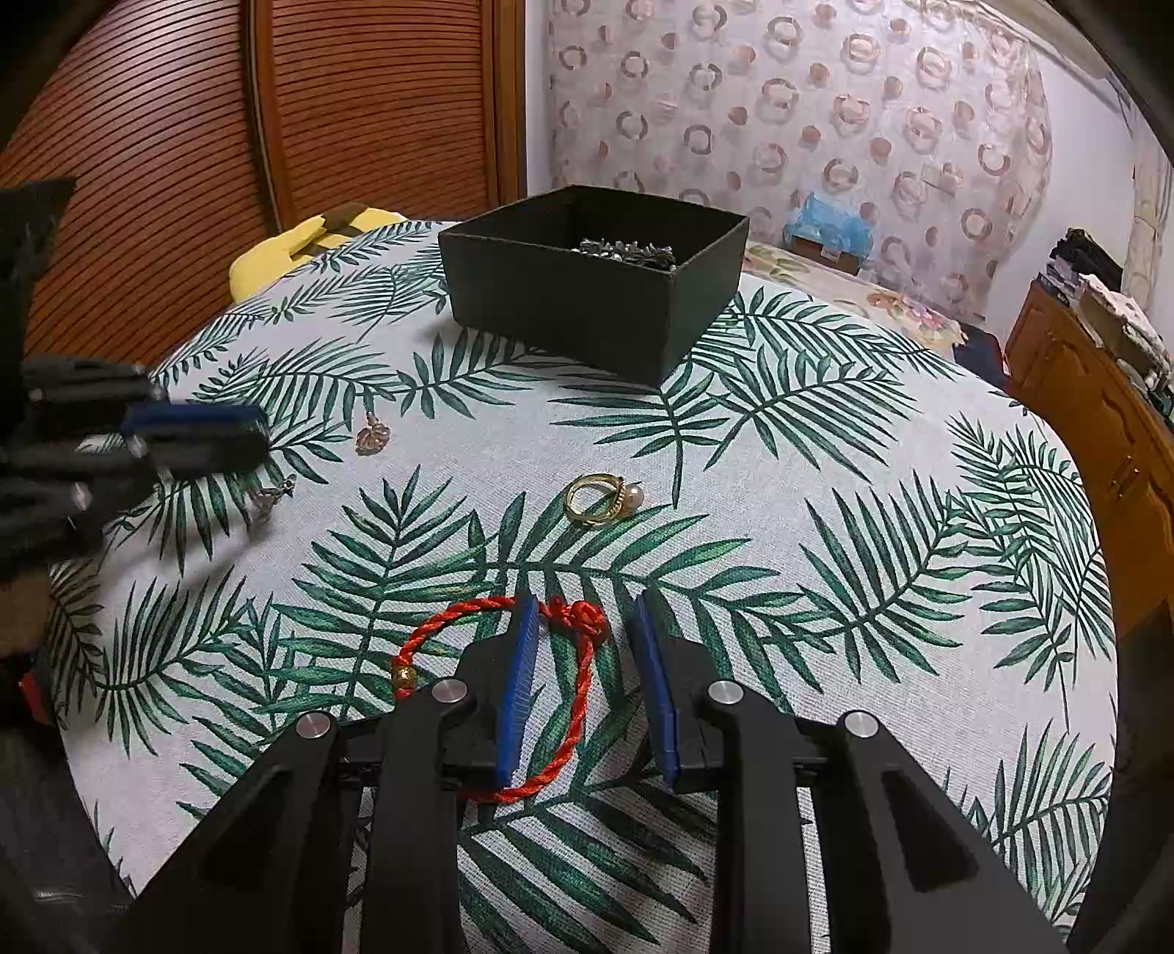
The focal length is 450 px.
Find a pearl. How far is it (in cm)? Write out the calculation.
Pixel: (599, 500)
Edges: (563, 505), (643, 493)
Apparent size = √((643 − 563)² + (505 − 493)²) = 81 px
True size ≈ 2.8 cm
Depth = focal length × true size / apparent size = 450 × 2.8 / 81 = 15.6 cm
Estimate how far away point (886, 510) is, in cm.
15.3
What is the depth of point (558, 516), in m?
0.152
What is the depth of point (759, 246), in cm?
109.7
